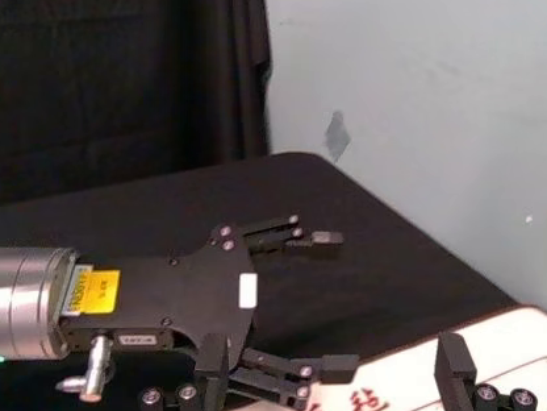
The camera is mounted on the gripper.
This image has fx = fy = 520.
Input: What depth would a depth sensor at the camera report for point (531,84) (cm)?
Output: 38.2
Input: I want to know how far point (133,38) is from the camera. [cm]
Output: 82.9
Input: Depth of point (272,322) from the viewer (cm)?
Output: 43.5
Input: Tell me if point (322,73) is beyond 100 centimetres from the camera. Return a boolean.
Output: False
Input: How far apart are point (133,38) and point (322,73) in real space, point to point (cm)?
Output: 33.2
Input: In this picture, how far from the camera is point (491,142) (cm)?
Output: 43.5
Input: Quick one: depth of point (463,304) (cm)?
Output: 43.2
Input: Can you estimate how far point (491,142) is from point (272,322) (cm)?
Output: 24.1
